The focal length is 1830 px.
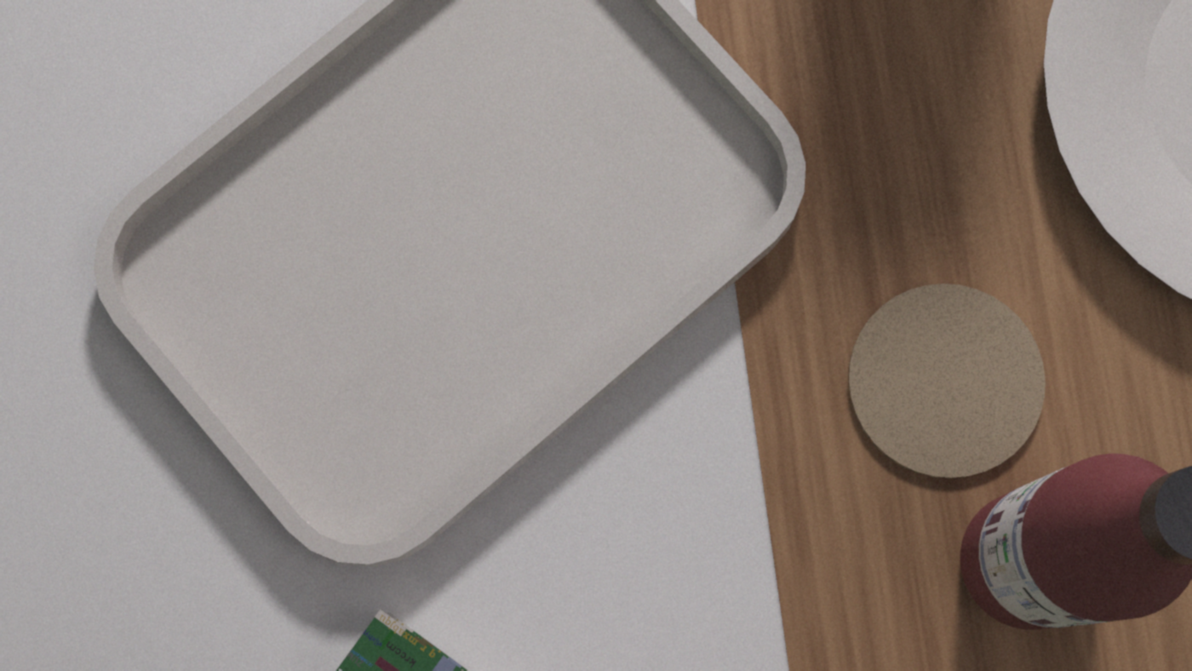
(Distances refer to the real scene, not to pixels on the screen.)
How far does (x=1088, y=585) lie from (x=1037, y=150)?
0.26 metres

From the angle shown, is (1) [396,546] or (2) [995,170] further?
(2) [995,170]

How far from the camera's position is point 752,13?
33.16 inches

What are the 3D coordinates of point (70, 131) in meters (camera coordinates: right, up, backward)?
(-0.239, 0.093, -0.832)

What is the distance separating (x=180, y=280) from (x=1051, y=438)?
1.289ft

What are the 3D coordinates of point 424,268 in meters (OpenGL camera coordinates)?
(-0.077, 0.030, -0.816)

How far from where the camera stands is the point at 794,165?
80.9cm

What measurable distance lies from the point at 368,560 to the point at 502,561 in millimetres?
60

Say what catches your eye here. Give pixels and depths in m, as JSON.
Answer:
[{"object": "coaster", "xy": [946, 381], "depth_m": 0.807}]

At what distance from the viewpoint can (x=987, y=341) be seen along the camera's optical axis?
0.81m

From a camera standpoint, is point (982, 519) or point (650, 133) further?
point (650, 133)

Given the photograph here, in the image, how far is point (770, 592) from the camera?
79.4 cm

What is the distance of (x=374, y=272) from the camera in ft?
2.68

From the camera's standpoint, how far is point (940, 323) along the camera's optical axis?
2.662 feet

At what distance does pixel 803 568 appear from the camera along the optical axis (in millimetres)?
795

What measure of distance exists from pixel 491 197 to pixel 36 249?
206mm

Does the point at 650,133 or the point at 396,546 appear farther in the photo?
the point at 650,133

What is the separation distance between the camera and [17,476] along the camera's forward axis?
80.3 cm
